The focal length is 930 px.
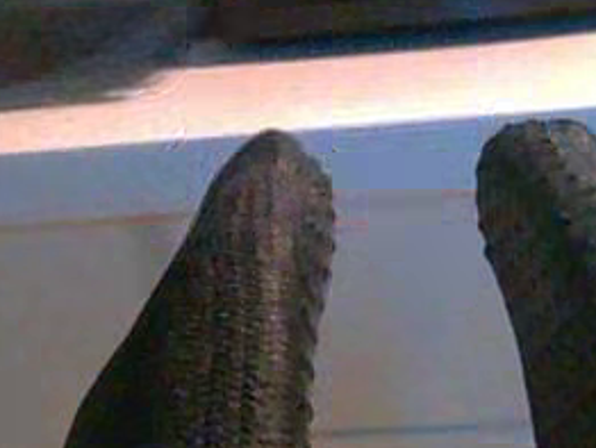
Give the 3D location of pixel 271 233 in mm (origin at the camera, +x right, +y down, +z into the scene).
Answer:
(-2, 1, 83)

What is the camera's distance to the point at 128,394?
0.07m

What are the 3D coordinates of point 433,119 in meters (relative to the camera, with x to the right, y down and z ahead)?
(0.055, -0.043, 0.370)

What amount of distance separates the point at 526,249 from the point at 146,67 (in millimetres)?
438

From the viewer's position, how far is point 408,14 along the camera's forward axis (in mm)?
486

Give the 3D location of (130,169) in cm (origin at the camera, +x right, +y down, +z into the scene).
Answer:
(-7.0, -2.4, 38.9)

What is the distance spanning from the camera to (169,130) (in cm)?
39.6

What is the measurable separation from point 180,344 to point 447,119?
31.0 cm

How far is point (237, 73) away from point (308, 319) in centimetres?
39.9

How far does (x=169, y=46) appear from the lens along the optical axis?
54.3 cm

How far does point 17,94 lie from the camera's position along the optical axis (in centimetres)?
48.5

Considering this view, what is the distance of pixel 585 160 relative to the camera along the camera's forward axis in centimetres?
8.9

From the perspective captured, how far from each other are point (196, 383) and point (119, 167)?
1.084 ft

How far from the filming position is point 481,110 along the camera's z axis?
14.57 inches

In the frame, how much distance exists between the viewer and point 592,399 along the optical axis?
0.07 m

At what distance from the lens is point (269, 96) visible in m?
0.43

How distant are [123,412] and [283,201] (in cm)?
2.9
